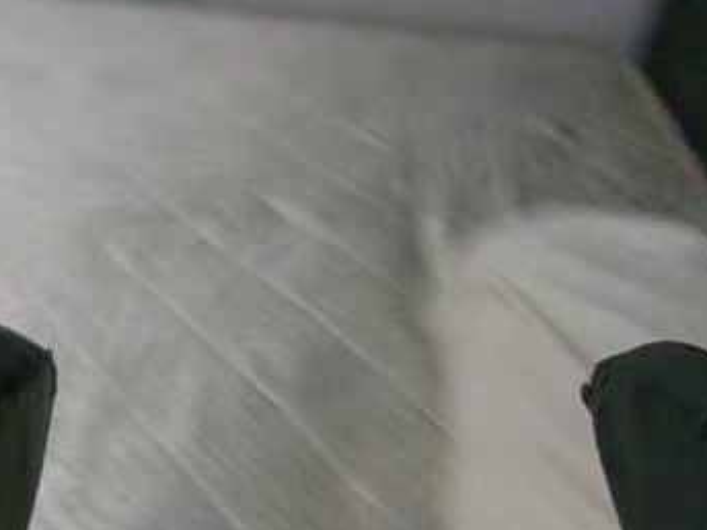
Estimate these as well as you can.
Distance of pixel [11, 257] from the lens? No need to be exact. Somewhere near 0.74 meters.
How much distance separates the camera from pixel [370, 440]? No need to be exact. About 0.61 meters from the camera.
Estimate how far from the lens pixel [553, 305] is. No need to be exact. Looks like 0.54 meters.
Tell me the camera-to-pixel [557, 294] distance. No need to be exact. That's 0.55 meters.
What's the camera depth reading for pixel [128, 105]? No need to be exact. The depth is 1.01 meters.
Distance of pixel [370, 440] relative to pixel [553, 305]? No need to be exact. About 0.17 meters apart.
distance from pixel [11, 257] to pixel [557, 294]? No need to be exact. Just about 0.48 meters.
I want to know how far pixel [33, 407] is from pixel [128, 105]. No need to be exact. Estimated: 0.97 meters.
